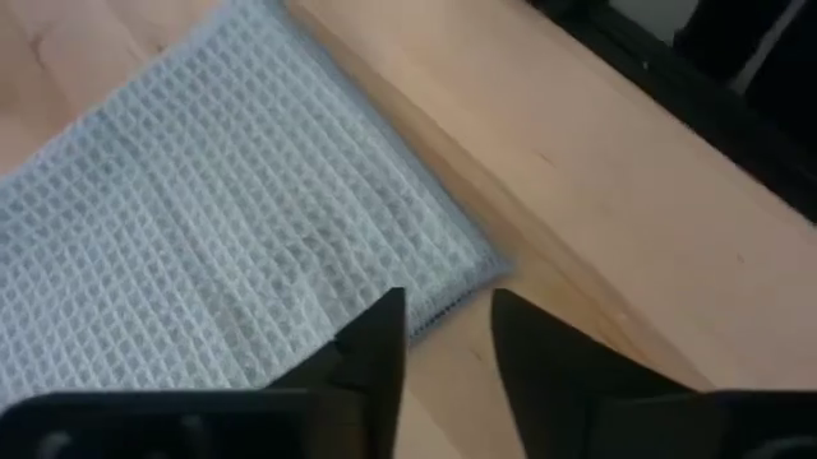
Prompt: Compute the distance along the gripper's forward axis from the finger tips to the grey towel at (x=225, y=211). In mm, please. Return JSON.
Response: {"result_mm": 72}

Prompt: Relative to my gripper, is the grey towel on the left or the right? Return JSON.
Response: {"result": "left"}

